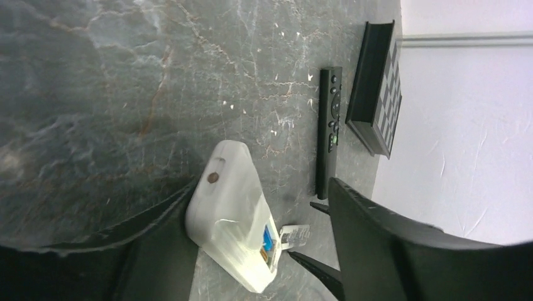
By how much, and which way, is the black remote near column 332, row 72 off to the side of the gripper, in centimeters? 6.5 cm to the right.
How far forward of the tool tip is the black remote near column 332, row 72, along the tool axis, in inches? 6.1 in.
